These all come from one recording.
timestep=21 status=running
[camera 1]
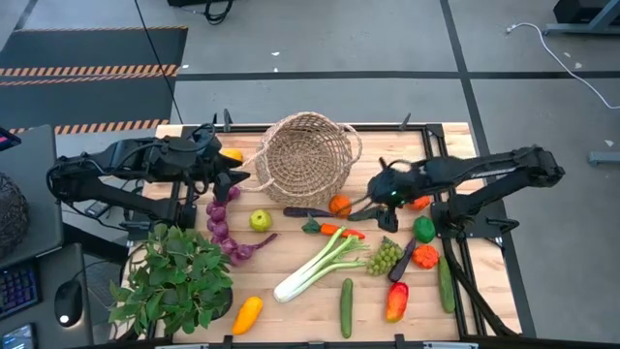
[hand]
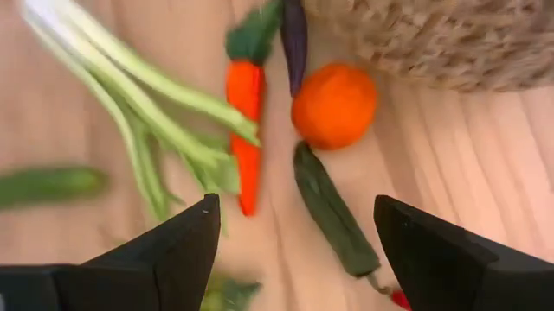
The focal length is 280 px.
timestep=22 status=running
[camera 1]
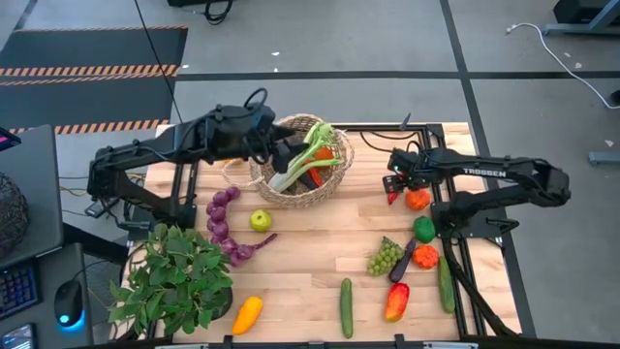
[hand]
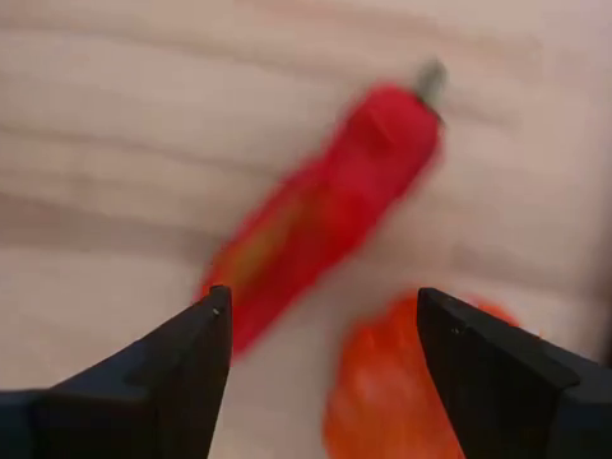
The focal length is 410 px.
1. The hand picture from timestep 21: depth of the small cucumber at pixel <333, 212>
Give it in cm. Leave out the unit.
26.1
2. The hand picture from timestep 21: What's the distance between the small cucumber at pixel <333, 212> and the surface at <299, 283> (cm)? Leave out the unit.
7.7
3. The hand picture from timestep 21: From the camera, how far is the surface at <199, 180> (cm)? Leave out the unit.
27.6
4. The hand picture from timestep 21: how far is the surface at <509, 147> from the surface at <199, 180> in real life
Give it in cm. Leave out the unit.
30.1
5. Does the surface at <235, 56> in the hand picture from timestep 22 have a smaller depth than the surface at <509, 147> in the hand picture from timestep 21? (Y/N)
Y
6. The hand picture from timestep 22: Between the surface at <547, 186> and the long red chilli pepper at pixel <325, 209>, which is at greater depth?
surface at <547, 186>
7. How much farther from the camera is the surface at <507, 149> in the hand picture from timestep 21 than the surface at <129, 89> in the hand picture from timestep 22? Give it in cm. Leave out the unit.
10.7
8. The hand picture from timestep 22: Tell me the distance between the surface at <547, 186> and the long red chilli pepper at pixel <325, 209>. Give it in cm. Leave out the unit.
9.6
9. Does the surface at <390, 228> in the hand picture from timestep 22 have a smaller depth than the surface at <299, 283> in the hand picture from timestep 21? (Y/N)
Y
